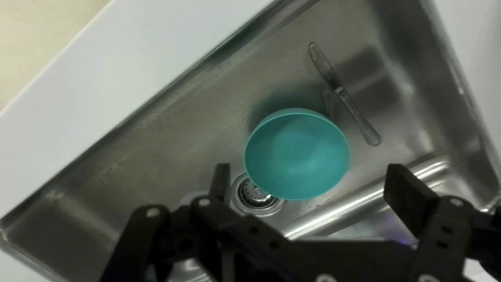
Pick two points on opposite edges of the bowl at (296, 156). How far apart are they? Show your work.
Actual size ≈ 17.7 cm
Edge pixels: (266, 192), (327, 118)
Size in the image = √((327 − 266)² + (192 − 118)²) = 96 px
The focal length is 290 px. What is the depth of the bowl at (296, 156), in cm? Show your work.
Depth = focal length × actual size / size in the image = 290 × 17.7 / 96 = 53.5 cm
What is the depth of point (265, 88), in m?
0.476
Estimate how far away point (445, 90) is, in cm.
37.2
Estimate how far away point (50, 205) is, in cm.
56.5
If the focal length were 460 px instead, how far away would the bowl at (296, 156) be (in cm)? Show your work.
Depth = focal length × actual size / size in the image = 460 × 17.7 / 96 = 84.8 cm
